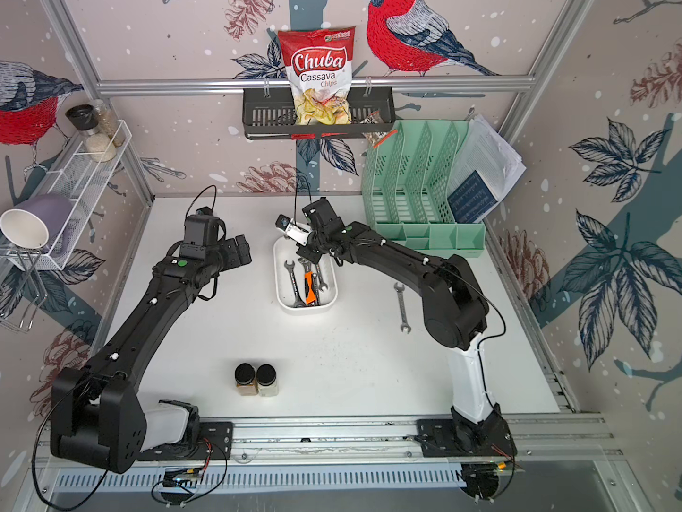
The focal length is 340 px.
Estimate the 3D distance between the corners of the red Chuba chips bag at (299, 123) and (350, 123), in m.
0.134
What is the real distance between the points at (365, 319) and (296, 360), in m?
0.216
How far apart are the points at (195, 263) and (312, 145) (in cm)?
68.9
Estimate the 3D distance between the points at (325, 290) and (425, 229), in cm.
35.9
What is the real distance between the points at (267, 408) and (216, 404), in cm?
12.3
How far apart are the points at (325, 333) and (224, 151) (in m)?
0.677
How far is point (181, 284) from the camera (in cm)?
55.8
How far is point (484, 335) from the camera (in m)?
0.573
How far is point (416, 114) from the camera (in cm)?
106.8
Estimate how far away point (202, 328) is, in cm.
91.6
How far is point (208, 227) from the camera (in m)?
0.651
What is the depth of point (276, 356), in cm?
87.0
